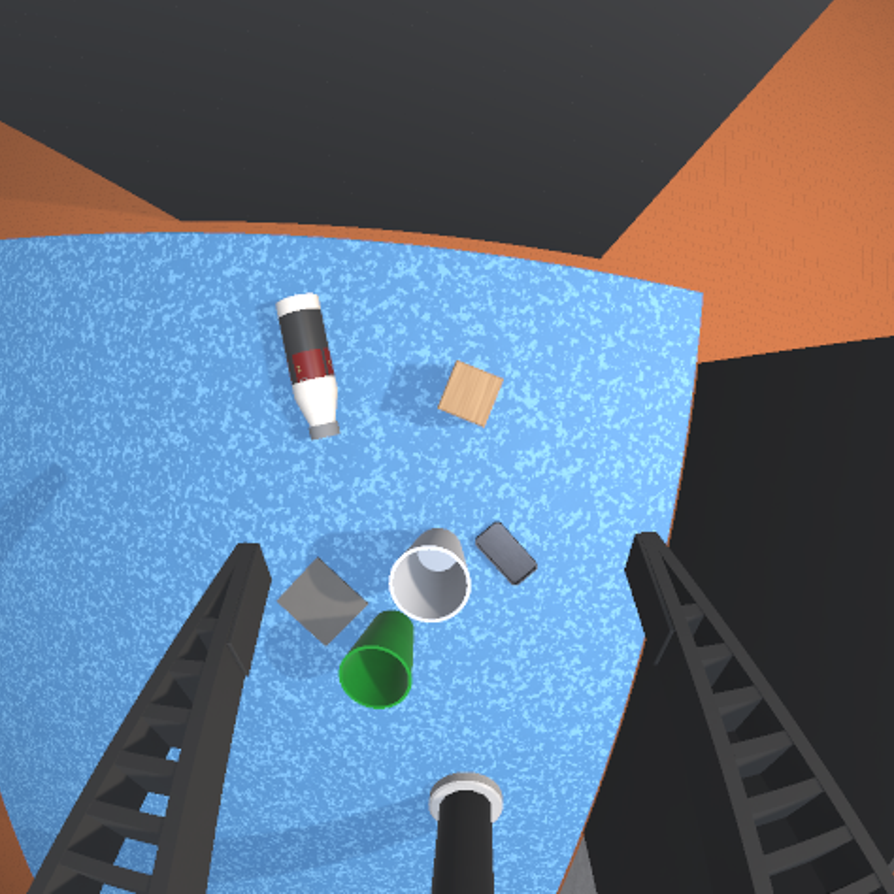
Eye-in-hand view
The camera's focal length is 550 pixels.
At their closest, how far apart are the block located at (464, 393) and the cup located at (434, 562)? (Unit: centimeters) ~11 cm
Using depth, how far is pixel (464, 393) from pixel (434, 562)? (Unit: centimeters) ~19 cm
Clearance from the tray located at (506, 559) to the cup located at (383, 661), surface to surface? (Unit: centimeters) ~11 cm
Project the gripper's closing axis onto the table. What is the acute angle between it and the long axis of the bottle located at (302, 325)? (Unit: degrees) ~79 deg
